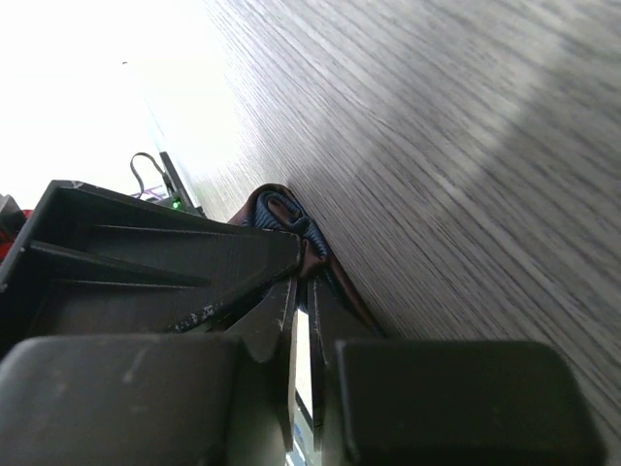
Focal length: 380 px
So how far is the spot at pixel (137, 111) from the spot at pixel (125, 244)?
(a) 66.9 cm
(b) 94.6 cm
(a) 66.9 cm

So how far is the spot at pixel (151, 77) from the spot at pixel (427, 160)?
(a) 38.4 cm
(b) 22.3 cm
(a) 38.4 cm

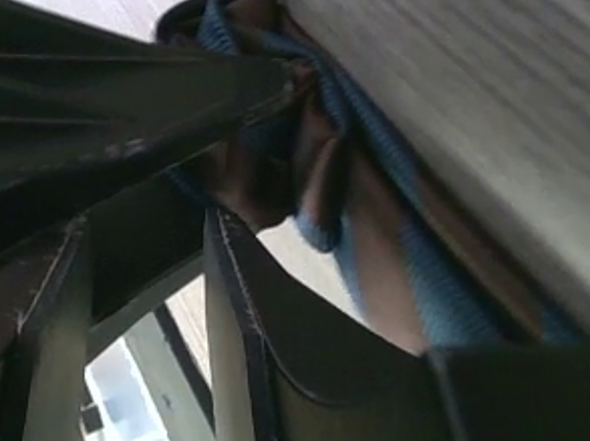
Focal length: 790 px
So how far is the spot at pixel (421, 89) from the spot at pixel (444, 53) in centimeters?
1.0 cm

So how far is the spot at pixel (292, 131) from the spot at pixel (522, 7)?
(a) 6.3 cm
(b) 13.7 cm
(a) 6.3 cm

